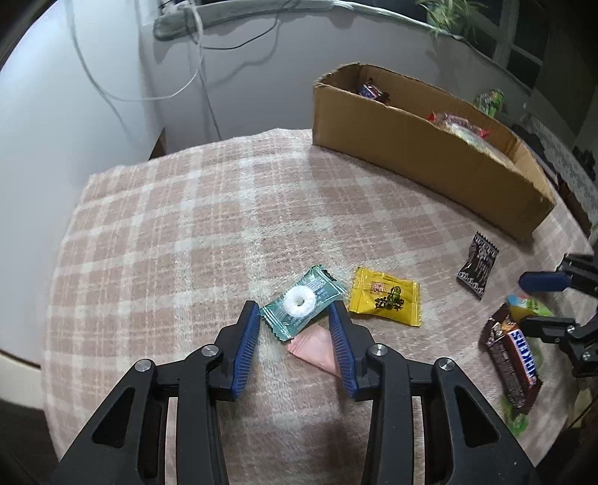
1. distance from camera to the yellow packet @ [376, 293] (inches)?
4.8 in
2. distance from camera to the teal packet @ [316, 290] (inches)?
5.0 in
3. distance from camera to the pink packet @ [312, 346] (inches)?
4.4 in
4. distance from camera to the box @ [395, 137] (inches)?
6.2 in
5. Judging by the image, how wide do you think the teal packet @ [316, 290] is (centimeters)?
2.0 cm
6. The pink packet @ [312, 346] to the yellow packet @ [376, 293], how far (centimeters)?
4.6 cm
